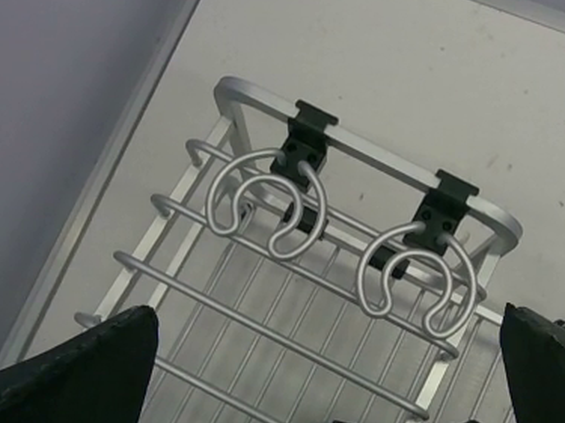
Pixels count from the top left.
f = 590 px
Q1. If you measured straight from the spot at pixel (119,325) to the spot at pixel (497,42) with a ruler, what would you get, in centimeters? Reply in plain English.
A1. The distance separating the spot at pixel (119,325) and the spot at pixel (497,42) is roughly 50.1 cm.

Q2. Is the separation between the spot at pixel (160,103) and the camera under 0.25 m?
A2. no

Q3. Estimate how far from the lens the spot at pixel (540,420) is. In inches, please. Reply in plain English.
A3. The range from the camera to the spot at pixel (540,420) is 4.3 in.

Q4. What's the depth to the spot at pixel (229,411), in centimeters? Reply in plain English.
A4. From the lens, the spot at pixel (229,411) is about 45.5 cm away.

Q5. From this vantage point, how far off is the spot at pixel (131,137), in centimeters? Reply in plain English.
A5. The camera is separated from the spot at pixel (131,137) by 53.0 cm.

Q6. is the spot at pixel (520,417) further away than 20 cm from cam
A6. no

